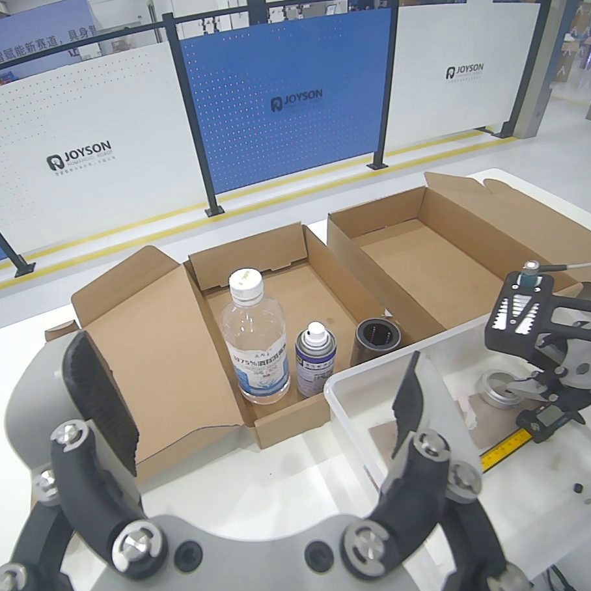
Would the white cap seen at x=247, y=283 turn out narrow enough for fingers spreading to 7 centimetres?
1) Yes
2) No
1)
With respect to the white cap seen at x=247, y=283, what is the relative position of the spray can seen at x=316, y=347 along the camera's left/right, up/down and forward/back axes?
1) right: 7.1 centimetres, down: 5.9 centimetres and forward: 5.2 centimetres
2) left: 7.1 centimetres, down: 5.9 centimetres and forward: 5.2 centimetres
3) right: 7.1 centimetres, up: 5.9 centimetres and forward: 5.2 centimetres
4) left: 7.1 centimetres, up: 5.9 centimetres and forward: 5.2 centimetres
1)
